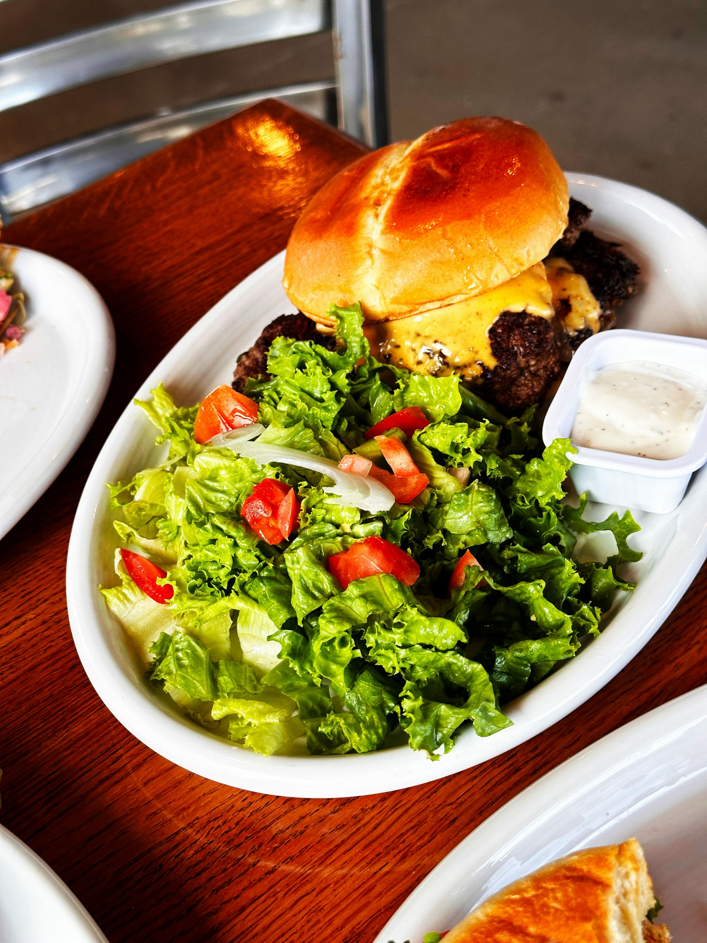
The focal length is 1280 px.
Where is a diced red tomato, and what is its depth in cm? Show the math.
Pixel: (373, 562)
Endpoints: (328, 561), (417, 564)
Span in pixels = √((417 − 328)² + (564 − 561)²) = 89 px
Real span ≈ 3.0 cm
Distance = focal length × real span ÷ span in pixels = 1280 × 3.0 ÷ 89 = 43.1 cm
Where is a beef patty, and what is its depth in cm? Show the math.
Pixel: (510, 331)
Endpoints: (233, 385), (635, 291)
Span in pixels = √((635 − 233)² + (385 − 291)²) = 413 px
Real span ≈ 17.1 cm
Distance = focal length × real span ÷ span in pixels = 1280 × 17.1 ÷ 413 = 53.0 cm
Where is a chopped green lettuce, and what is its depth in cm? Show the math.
Pixel: (380, 625)
Endpoints: (116, 568), (639, 554)
Span in pixels = √((639 − 116)² + (568 − 554)²) = 523 px
Real span ≈ 18.4 cm
Distance = focal length × real span ÷ span in pixels = 1280 × 18.4 ÷ 523 = 45.0 cm
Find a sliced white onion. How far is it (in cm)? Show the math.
Pixel: (305, 460)
Endpoints: (215, 436), (392, 504)
Span in pixels = √((392 − 215)² + (504 − 436)²) = 190 px
Real span ≈ 6.7 cm
Distance = focal length × real span ÷ span in pixels = 1280 × 6.7 ÷ 190 = 45.1 cm
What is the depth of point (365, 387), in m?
0.507
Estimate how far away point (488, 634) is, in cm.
44.0
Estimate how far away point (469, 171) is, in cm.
50.0
